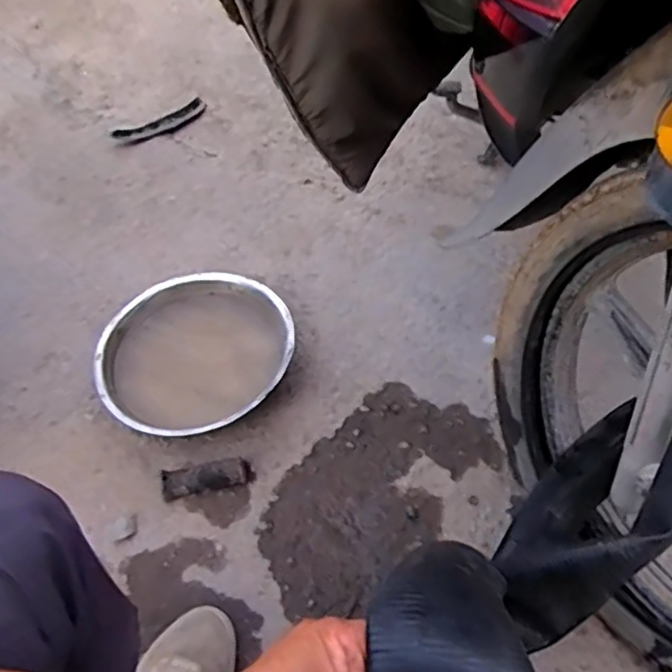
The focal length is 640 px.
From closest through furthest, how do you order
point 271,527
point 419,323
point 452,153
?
point 271,527 < point 419,323 < point 452,153

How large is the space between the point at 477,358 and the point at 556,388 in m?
0.211

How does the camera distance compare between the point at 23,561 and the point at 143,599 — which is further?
the point at 143,599

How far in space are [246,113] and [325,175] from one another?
291mm

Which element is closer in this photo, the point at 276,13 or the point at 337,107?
the point at 276,13

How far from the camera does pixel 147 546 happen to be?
0.825 m

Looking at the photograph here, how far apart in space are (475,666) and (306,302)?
80.8cm

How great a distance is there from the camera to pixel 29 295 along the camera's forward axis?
3.560ft

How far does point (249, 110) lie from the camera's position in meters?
1.407

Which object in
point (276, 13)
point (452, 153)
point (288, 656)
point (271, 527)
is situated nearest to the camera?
point (288, 656)

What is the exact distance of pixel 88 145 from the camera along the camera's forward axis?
128.9 centimetres

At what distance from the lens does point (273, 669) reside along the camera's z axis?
0.288m

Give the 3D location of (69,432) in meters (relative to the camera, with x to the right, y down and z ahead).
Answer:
(-0.387, 0.140, 0.923)

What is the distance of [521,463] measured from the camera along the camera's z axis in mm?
801

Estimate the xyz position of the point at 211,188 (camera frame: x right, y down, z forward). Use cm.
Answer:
(-24.7, -29.2, 126.7)

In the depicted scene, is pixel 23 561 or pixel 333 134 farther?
pixel 333 134

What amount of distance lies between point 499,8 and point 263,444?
61.3cm

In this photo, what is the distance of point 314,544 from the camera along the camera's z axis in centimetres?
82.5

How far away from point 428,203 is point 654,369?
709mm

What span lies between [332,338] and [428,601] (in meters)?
0.694

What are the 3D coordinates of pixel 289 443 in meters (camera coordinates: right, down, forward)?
(-0.066, 0.151, 0.893)

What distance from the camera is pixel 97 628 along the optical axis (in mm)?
447

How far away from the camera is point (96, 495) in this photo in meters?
0.873
